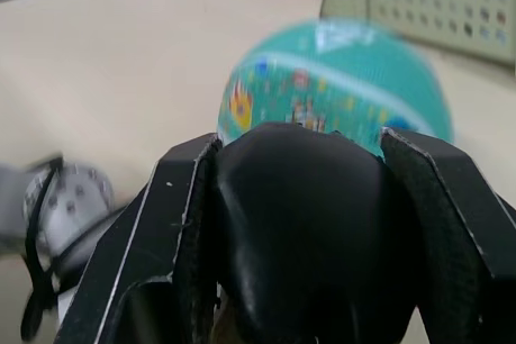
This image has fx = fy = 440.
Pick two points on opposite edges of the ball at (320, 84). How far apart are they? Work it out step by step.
Real span ~ 15.1 cm
Edges: (230, 77), (443, 94)
Span in the image = sqrt((443 - 230)**2 + (94 - 77)**2) = 214 px
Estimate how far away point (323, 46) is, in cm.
29.1
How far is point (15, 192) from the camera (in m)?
0.288
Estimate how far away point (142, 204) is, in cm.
6.6
